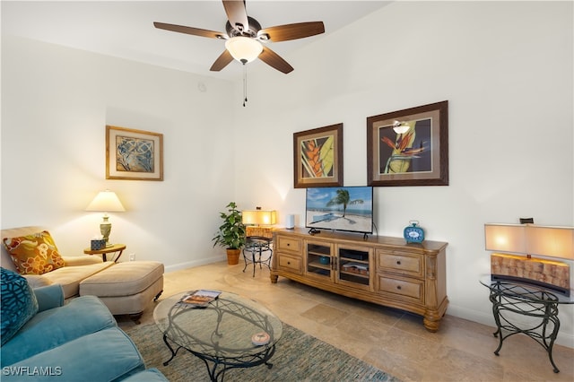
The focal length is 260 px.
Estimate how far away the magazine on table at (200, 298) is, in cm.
216.6
